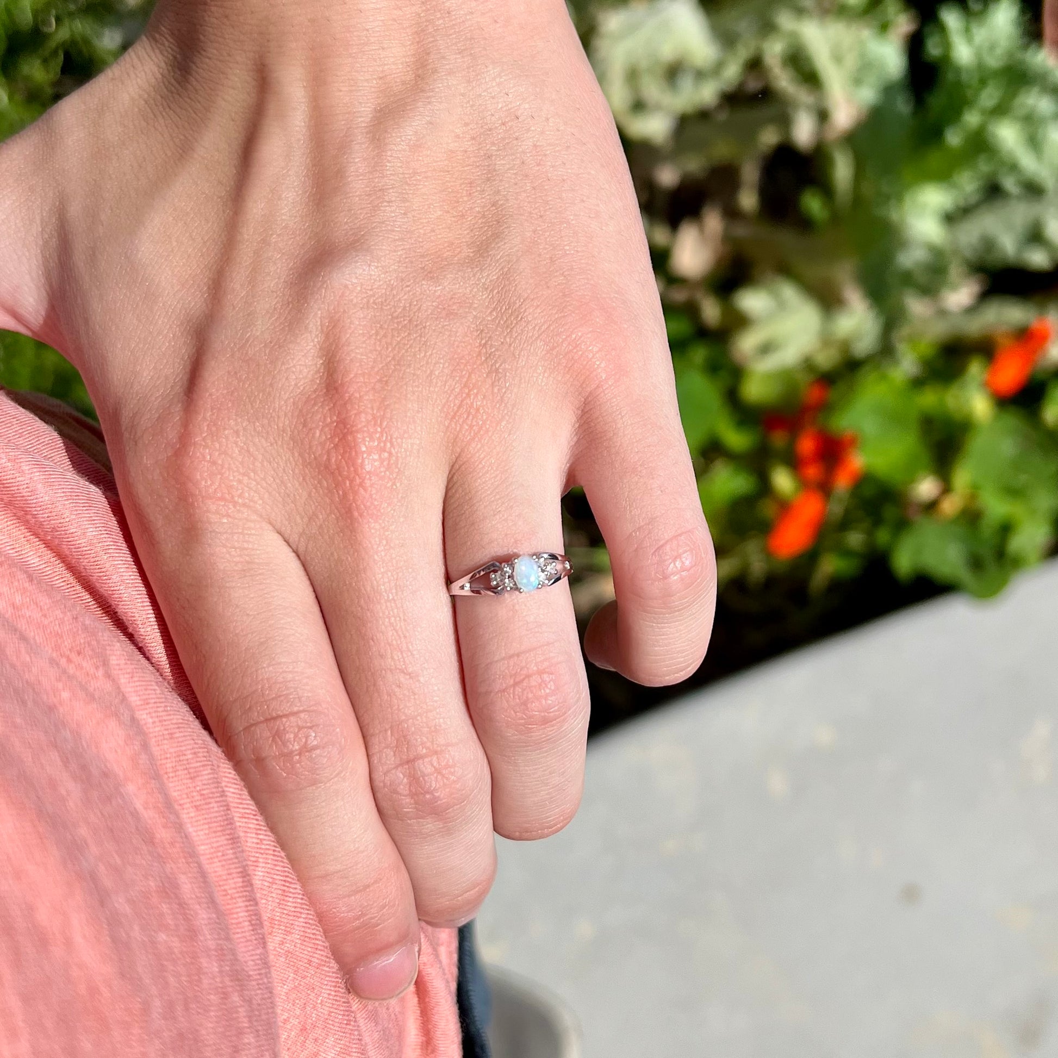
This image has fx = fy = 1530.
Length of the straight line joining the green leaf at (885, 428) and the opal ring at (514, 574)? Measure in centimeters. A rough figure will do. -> 31cm
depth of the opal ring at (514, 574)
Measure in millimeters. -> 276mm
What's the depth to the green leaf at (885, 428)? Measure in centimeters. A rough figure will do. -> 56cm
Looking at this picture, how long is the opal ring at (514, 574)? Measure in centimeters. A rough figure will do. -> 2cm
